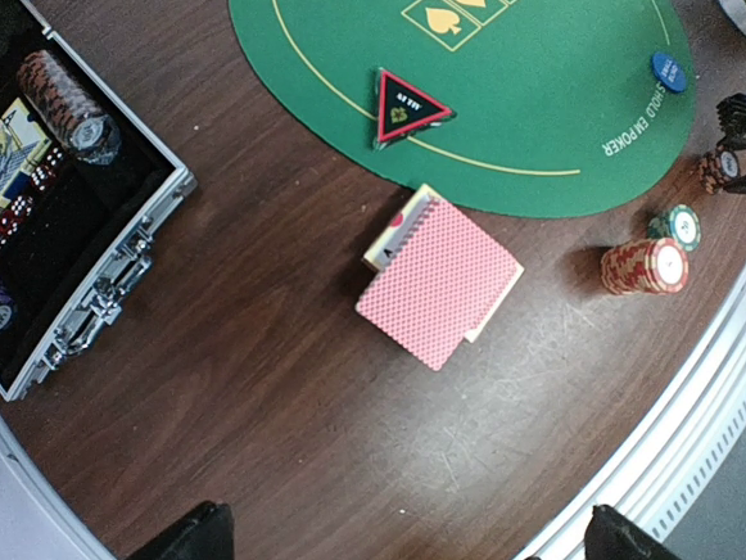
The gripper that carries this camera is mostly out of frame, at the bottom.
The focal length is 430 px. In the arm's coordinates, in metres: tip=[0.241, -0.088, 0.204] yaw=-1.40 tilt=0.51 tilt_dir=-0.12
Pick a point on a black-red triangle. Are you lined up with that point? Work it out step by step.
Black-red triangle: at (410, 108)
Where the gripper would land: (360, 405)
Error right in the picture ≈ 0.032 m
Error up in the picture ≈ 0.209 m
Picture right, in the arm's axes = (cos(yaw), sin(yaw)) = (cos(-1.40), sin(-1.40)) = (0.170, -0.985)
Picture up, in the arm's axes = (-sin(yaw), cos(yaw)) = (0.985, 0.170)
Move = error right * picture right + error up * picture up = 0.032 * (0.170, -0.985) + 0.209 * (0.985, 0.170) = (0.211, 0.004) m
New position = tip + move = (0.241, -0.088) + (0.211, 0.004) = (0.452, -0.084) m
Distance to move = sqrt(0.211^2 + 0.004^2) = 0.211 m
Lined up (within 0.02 m)? 0.211 >= 0.02, so no
